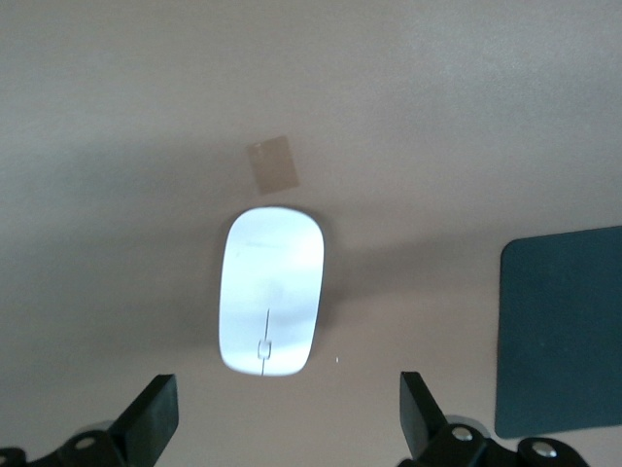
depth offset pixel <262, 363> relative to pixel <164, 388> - 4.2 inches
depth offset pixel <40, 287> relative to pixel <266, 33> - 1.4 inches
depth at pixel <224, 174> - 8.7 inches
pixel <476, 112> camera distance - 8.5 inches
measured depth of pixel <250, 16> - 7.8 inches
